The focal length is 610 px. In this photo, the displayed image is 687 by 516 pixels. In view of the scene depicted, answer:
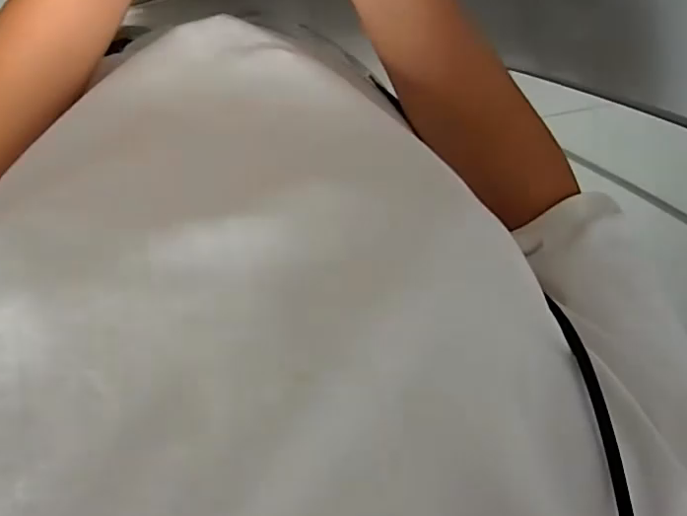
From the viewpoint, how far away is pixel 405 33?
34.9 centimetres

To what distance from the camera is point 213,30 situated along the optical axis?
357mm

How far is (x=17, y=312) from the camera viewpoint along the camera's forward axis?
0.21 metres

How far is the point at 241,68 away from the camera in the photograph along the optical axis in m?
0.34

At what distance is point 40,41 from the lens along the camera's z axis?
11.39 inches

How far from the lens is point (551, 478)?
0.20 metres

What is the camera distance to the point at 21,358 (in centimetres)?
19.8
